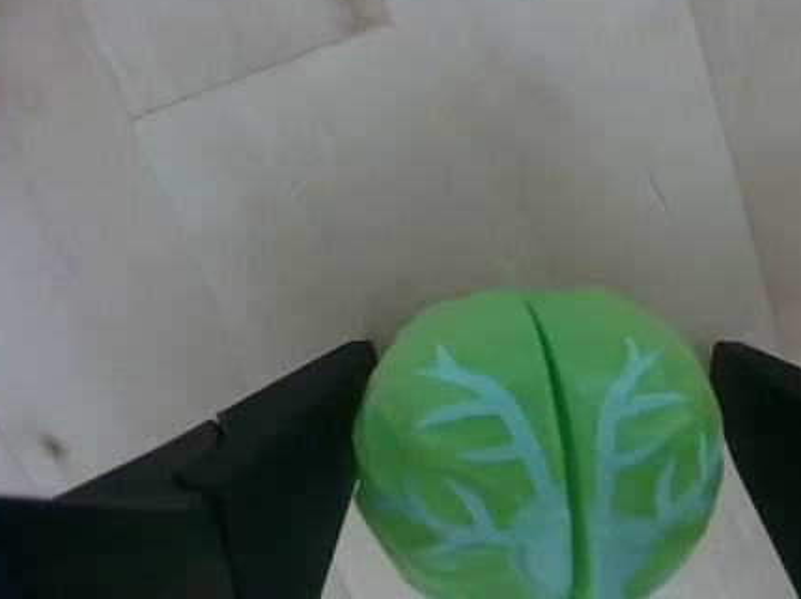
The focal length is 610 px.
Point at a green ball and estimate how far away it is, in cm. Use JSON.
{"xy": [536, 439], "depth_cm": 7.3}
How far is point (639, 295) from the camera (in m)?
0.11
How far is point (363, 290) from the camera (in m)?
0.11
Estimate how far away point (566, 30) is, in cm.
9.8
